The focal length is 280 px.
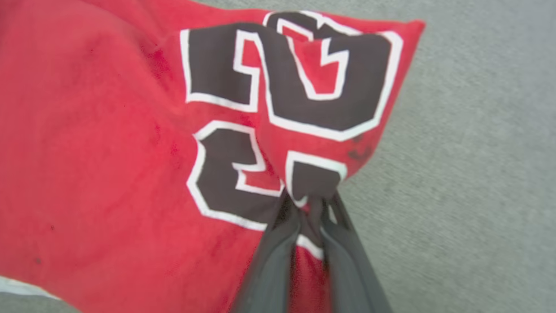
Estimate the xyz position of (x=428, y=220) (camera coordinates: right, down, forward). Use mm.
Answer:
(93, 39, 161)

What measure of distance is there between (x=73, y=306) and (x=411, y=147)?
21.2 cm

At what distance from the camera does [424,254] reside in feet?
0.514

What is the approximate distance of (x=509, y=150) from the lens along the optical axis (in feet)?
0.575

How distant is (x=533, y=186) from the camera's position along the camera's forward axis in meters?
0.171

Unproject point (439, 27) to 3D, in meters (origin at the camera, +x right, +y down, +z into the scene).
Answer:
(0.117, -0.094, 0.194)

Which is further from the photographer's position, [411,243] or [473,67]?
[473,67]

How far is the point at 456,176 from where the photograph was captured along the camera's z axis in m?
0.168

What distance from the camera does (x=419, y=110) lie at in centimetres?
17.6

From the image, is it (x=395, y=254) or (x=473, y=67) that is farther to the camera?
(x=473, y=67)

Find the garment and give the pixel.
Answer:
(87, 141)

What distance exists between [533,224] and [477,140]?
69 millimetres

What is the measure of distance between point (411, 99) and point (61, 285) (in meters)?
0.227

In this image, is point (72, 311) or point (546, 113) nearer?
point (72, 311)

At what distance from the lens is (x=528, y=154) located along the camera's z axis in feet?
0.578

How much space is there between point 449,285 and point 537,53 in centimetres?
19.5

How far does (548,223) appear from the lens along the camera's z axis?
6.58 inches

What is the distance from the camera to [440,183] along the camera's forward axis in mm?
166
